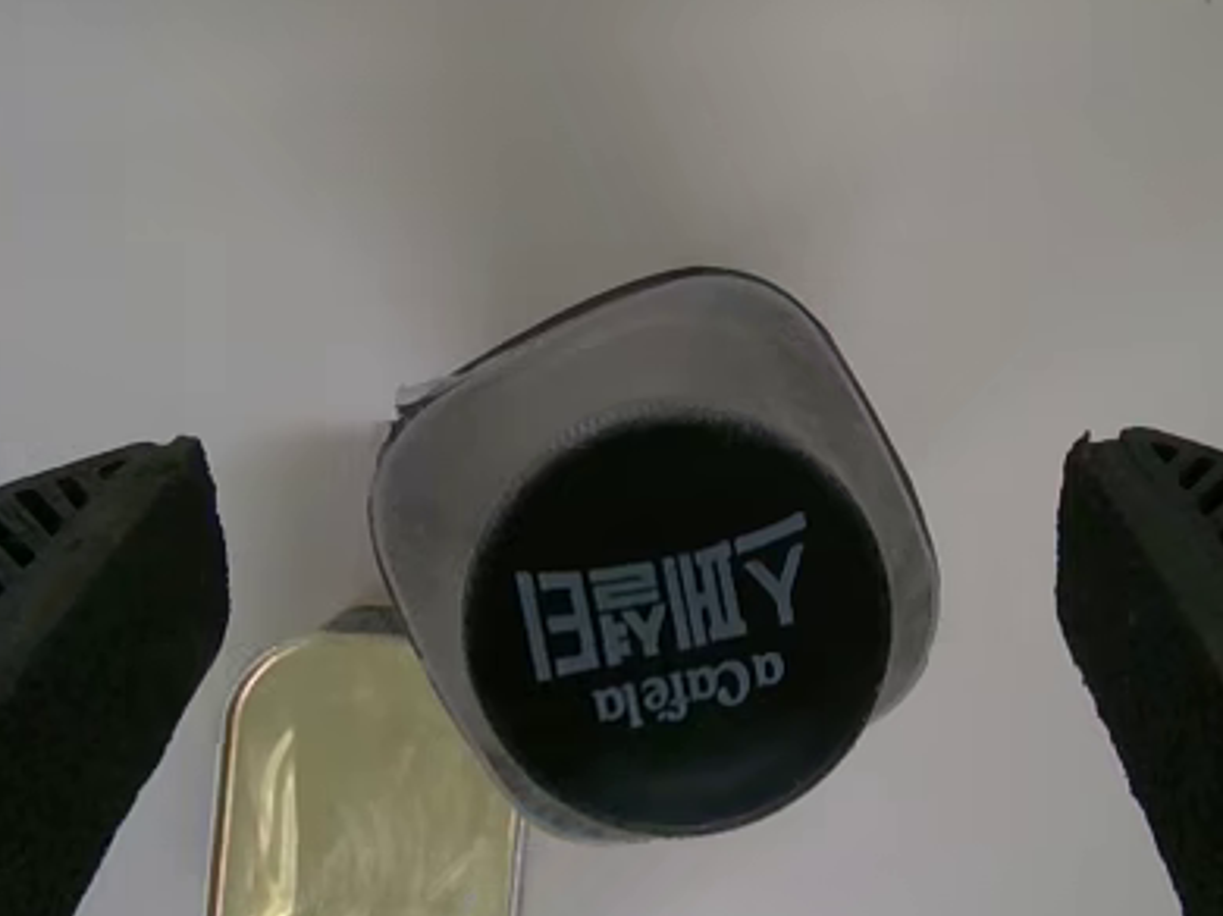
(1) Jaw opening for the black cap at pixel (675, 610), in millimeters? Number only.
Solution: 38
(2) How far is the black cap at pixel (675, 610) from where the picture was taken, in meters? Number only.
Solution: 0.111
